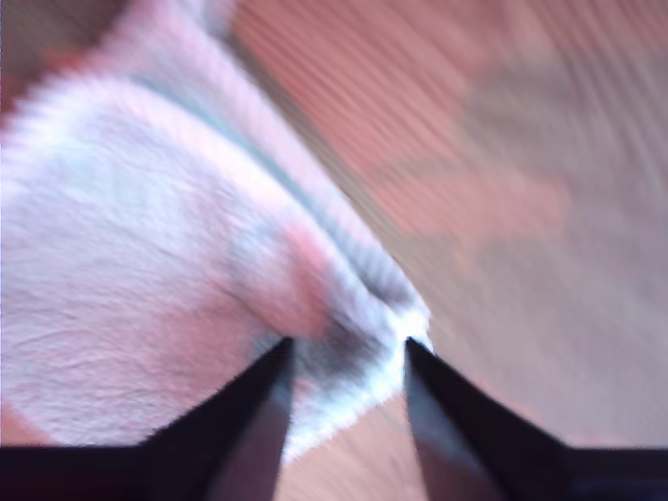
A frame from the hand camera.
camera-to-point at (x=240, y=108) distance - 16.4 cm
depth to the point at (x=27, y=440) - 21.3 cm
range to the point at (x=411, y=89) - 16.0 cm
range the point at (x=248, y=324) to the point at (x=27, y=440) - 12.6 cm
